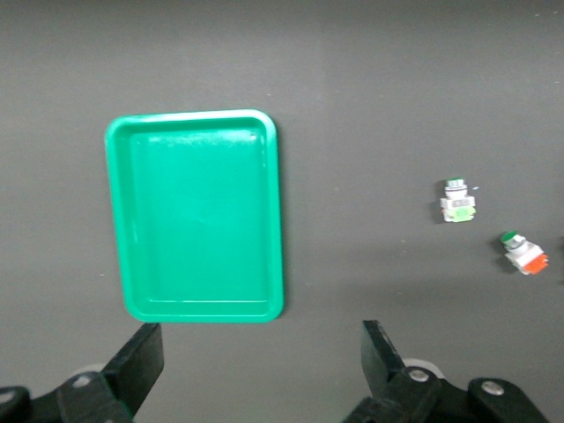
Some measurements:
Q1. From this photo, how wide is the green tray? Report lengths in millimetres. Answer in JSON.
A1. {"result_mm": 266}

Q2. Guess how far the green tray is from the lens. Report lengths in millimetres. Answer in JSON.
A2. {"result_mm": 545}

